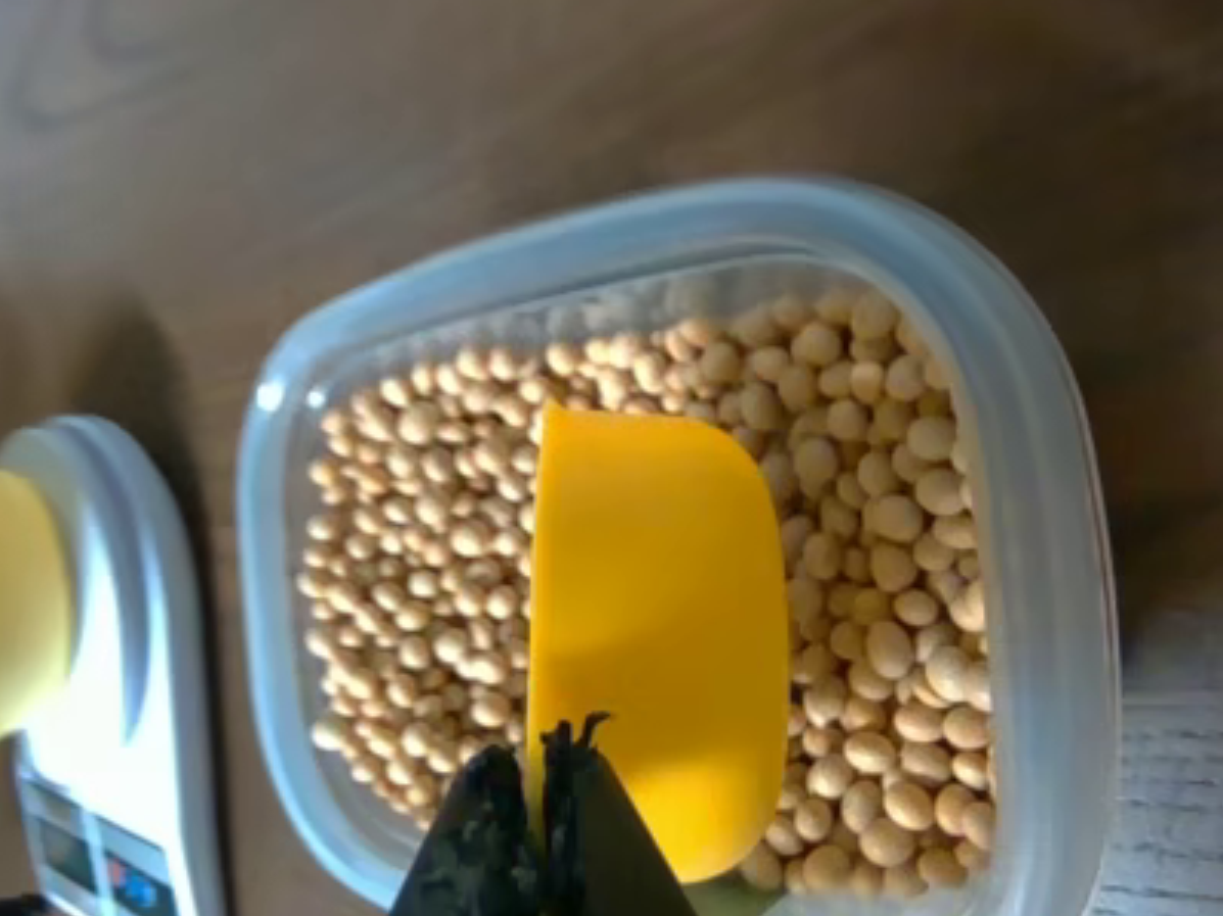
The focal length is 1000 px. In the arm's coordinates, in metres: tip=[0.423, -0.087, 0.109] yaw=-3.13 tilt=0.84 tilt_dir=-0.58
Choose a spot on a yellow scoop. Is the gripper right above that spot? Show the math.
Yellow scoop: at (663, 614)
Spot straight below the gripper: (841, 720)
Error right in the image ≈ 0.002 m
Error up in the image ≈ 0.020 m
Image right, in the arm's axes = (cos(yaw), sin(yaw)) = (cos(-3.13), sin(-3.13)) = (-1.000, -0.012)
Image up, in the arm's axes = (-sin(yaw), cos(yaw)) = (0.012, -1.000)
Move = error right · image right + error up · image up = 0.002 · (-1.000, -0.012) + 0.020 · (0.012, -1.000) = (-0.002, -0.020) m
Target = tip + move = (0.423, -0.087) + (-0.002, -0.020) = (0.421, -0.107) m
Distance to move = √((-0.002)² + (-0.020)²) = 0.02010 m
Lined up (within 0.02 m)? 0.02010 ≥ 0.02, so no
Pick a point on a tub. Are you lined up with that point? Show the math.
Tub: at (1052, 552)
Spot straight below the gripper: (841, 720)
Error right in the image ≈ 0.035 m
Error up in the image ≈ 0.028 m
Image right, in the arm's axes = (cos(yaw), sin(yaw)) = (cos(-3.13), sin(-3.13)) = (-1.000, -0.012)
Image up, in the arm's axes = (-sin(yaw), cos(yaw)) = (0.012, -1.000)
Move = error right · image right + error up · image up = 0.035 · (-1.000, -0.012) + 0.028 · (0.012, -1.000) = (-0.035, -0.028) m
Target = tip + move = (0.423, -0.087) + (-0.035, -0.028) = (0.388, -0.115) m
Distance to move = √((-0.035)² + (-0.028)²) = 0.045 m
Lined up (within 0.02 m)? 0.045 ≥ 0.02, so no
